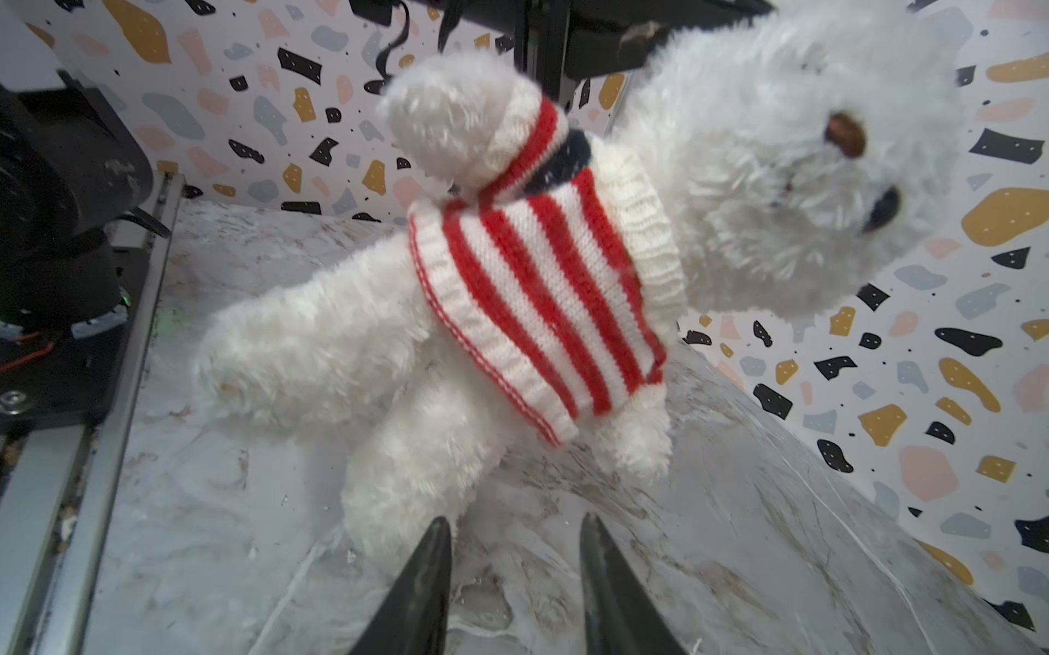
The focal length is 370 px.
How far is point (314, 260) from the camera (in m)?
0.46
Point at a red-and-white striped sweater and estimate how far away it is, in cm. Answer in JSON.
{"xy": [551, 278], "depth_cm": 14.3}
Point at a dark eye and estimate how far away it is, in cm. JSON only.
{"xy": [887, 208], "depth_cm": 11.7}
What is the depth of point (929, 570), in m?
0.41
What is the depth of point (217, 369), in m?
0.12
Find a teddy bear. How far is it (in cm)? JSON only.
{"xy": [762, 180], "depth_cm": 11.6}
